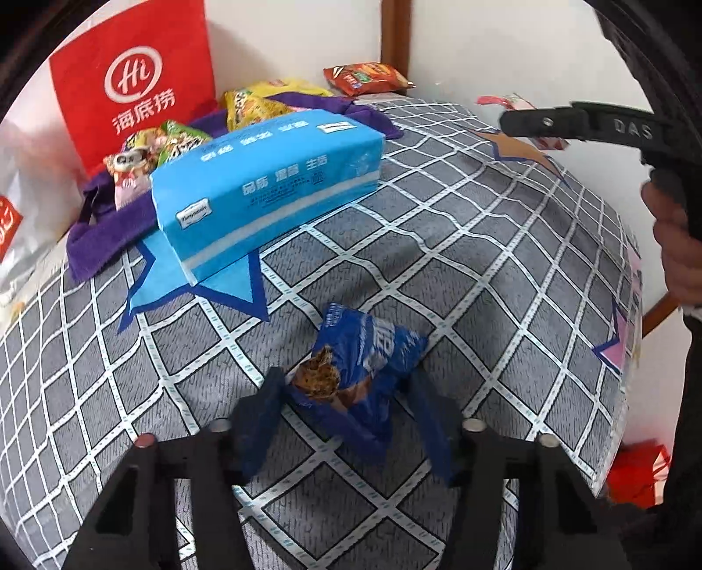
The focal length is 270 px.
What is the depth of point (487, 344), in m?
0.129
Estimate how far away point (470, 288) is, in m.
0.146
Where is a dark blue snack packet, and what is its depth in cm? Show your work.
Pixel: (362, 355)
Endpoints: (331, 433), (376, 317)
Size in the image = √((376 − 331)² + (433 − 317)²) = 124 px
Physical size ≈ 5.3 cm
Depth = focal length × physical size ÷ size in the image = 270 × 5.3 ÷ 124 = 11.5 cm
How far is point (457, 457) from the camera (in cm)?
6.4
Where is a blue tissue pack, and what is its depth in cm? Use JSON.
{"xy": [264, 179], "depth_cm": 13.4}
